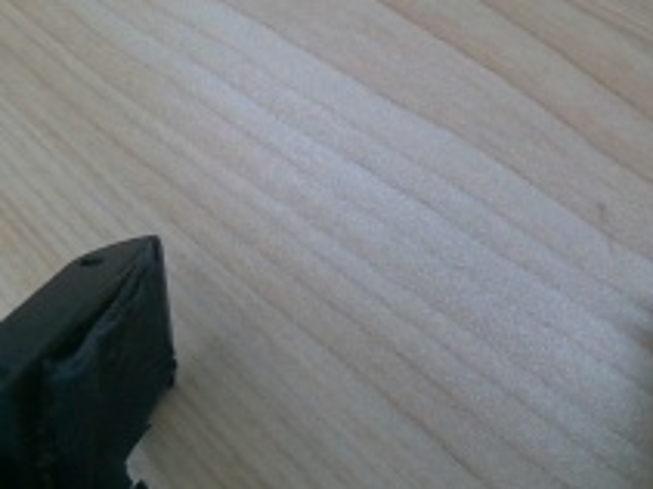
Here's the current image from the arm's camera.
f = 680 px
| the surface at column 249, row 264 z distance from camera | 4.4 in |
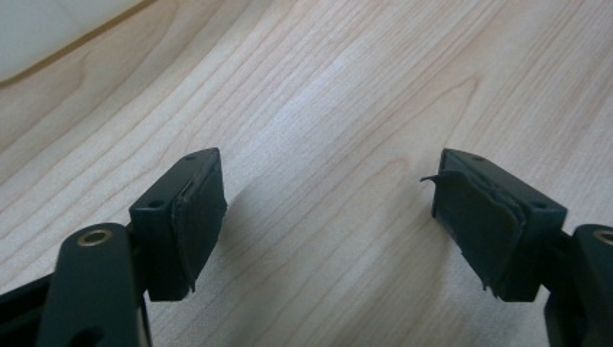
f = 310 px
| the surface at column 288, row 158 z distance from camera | 4.5 in |
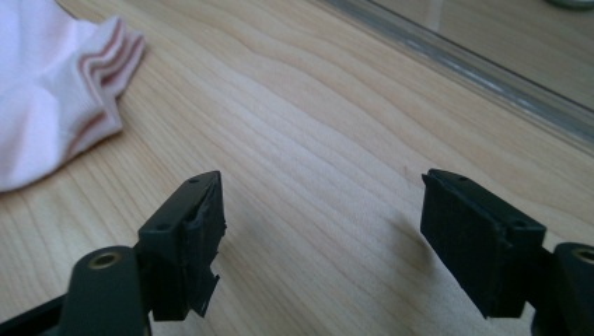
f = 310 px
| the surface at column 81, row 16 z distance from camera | 6.9 in |
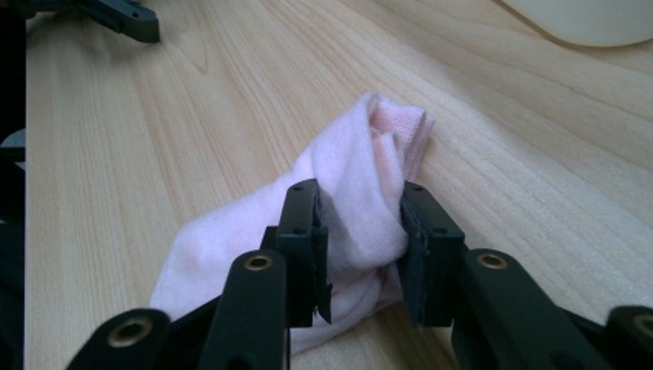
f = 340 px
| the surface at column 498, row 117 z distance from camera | 4.7 in |
